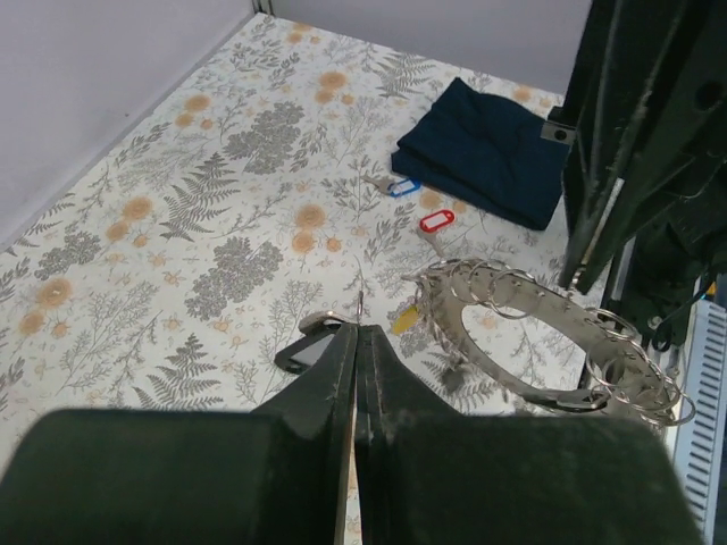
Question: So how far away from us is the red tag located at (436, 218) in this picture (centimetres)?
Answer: Maybe 56.9 centimeters.

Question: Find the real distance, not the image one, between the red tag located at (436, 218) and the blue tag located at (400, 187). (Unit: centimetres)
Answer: The distance is about 6.9 centimeters.

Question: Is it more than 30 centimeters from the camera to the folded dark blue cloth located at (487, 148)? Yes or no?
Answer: Yes.

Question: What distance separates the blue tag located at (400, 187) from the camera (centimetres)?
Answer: It's about 59.6 centimeters away.

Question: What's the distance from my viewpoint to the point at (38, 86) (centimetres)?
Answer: Its depth is about 55.5 centimeters.

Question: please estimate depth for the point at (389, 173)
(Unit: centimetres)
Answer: Its depth is about 61.3 centimeters.

